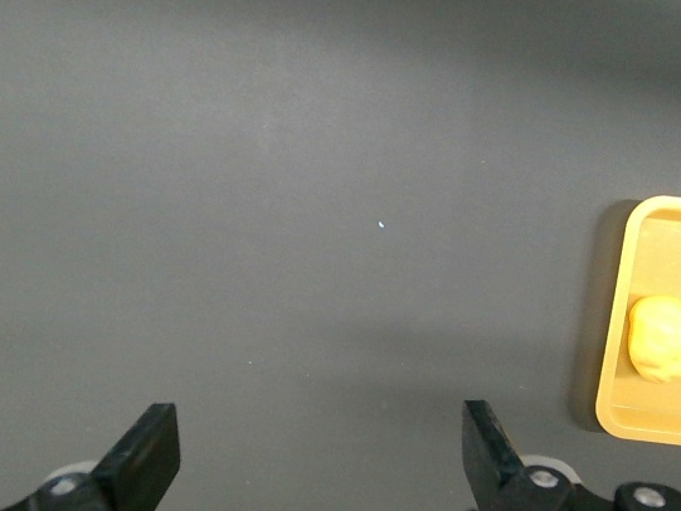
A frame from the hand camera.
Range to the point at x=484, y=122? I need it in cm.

Looks like 51.4 cm.

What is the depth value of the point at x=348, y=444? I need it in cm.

About 56.1 cm from the camera.

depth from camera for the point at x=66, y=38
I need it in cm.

52.6 cm from the camera.

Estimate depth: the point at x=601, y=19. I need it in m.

Approximately 0.497 m.

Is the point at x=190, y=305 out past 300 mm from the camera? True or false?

True.

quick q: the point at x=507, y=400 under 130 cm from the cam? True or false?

True.

